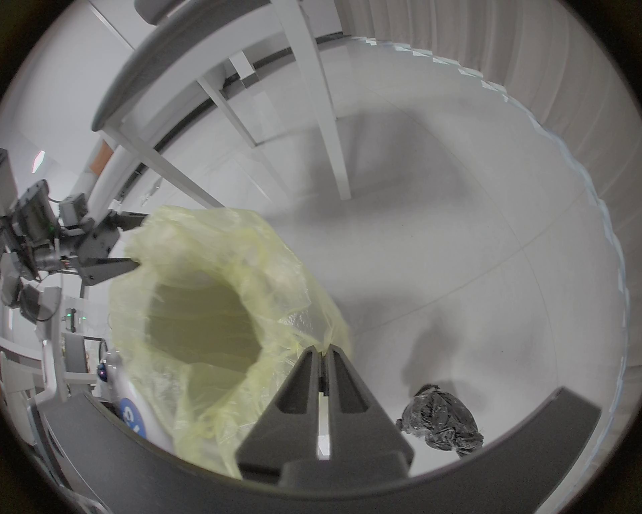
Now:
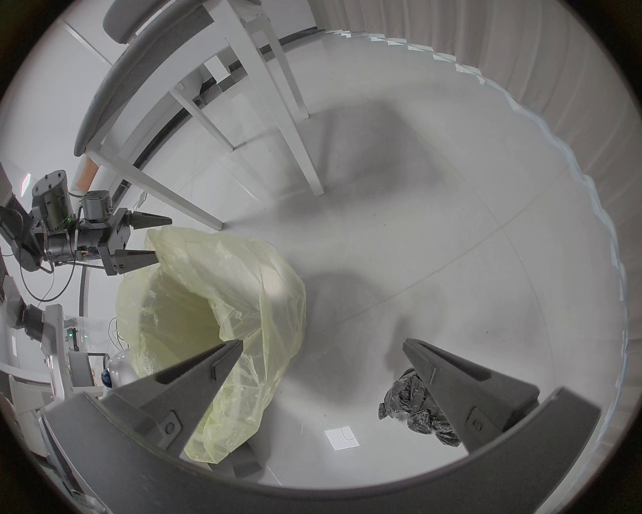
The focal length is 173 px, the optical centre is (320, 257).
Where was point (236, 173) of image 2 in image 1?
[257, 170]
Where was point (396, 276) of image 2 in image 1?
[420, 290]
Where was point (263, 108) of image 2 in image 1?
[287, 108]
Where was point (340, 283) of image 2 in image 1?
[362, 293]
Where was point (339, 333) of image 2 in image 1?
[358, 344]
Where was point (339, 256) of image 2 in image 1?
[363, 265]
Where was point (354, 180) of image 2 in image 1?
[382, 188]
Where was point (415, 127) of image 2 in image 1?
[442, 141]
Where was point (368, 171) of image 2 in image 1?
[396, 180]
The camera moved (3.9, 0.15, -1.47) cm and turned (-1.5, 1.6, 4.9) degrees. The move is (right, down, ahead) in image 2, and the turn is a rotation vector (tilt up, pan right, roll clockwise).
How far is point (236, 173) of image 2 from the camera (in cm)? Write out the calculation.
Same point in image 1: (257, 170)
Lens distortion: too large to triangulate
Depth ≈ 54.7 cm
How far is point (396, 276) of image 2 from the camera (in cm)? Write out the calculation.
Same point in image 1: (420, 290)
Lens distortion: too large to triangulate
Depth ≈ 32.7 cm
